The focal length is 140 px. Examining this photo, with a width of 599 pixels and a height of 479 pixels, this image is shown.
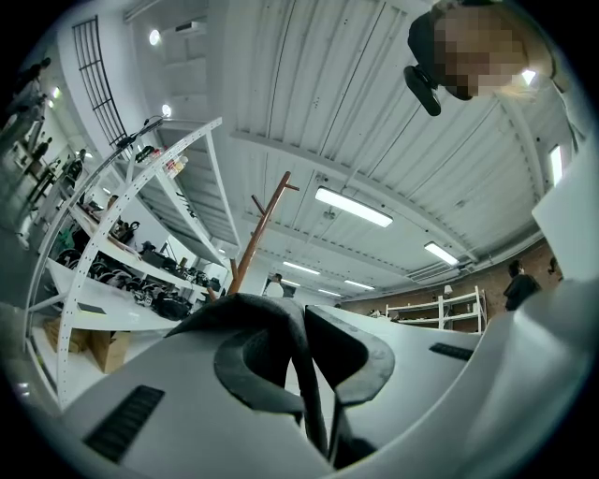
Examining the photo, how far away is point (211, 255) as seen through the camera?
1605 mm

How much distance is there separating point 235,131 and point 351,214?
2.301 metres

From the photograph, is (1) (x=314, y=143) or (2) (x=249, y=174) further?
(2) (x=249, y=174)

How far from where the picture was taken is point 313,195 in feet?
7.720

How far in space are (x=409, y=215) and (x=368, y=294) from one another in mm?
3970

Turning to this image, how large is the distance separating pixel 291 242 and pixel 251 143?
283.3 cm

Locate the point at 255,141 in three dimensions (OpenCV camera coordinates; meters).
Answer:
(-0.544, -1.231, 1.549)

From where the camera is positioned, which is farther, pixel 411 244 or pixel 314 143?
pixel 411 244

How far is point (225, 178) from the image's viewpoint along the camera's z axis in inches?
97.57

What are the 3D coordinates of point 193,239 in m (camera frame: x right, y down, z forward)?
(-1.088, 0.007, 1.260)

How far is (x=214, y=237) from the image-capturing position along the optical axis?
7.615ft

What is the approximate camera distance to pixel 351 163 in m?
1.694

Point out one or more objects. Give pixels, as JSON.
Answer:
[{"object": "strap", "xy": [282, 323]}]

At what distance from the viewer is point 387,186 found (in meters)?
1.802

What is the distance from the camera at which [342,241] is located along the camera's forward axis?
332.6cm

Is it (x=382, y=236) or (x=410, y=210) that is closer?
(x=410, y=210)

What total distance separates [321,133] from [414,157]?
1.196 m

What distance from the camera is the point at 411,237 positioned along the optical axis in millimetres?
2470
